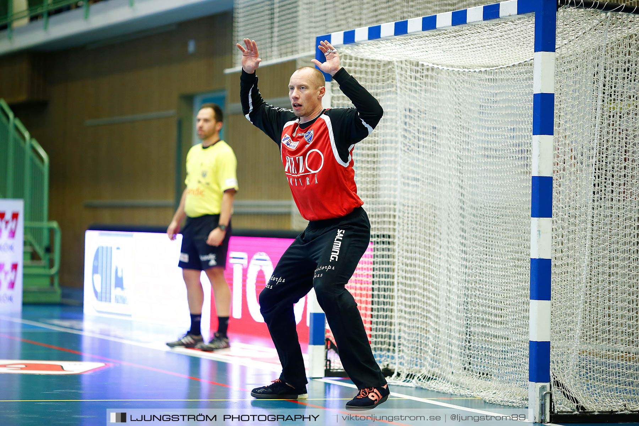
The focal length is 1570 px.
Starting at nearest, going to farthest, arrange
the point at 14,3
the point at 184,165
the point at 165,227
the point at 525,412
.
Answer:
the point at 525,412
the point at 165,227
the point at 184,165
the point at 14,3

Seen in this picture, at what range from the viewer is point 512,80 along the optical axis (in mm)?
10906

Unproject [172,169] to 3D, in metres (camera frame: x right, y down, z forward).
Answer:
(-2.73, -0.81, 29.12)

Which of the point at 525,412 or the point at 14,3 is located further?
the point at 14,3

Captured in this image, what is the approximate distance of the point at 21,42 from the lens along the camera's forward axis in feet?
109

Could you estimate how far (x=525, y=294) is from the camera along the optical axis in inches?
404

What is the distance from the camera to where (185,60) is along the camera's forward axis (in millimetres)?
28547

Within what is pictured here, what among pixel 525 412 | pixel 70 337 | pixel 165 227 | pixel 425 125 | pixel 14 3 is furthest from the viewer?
pixel 14 3

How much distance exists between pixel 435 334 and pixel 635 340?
2.11 m

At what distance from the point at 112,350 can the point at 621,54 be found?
20.3 feet

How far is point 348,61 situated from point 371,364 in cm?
486

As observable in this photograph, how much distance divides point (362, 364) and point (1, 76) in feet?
91.1

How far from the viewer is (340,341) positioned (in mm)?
8664

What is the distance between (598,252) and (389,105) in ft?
14.8

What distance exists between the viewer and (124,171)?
31516 mm

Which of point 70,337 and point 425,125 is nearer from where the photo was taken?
point 425,125

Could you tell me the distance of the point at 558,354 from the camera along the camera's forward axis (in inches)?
371

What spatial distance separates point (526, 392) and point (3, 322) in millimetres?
9853

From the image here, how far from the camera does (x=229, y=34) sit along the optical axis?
86.8 feet

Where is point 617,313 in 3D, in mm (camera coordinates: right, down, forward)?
(1830, 617, 9633)

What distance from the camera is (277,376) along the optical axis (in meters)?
11.6

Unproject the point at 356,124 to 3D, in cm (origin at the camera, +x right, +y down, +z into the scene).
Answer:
(21, -49, 871)
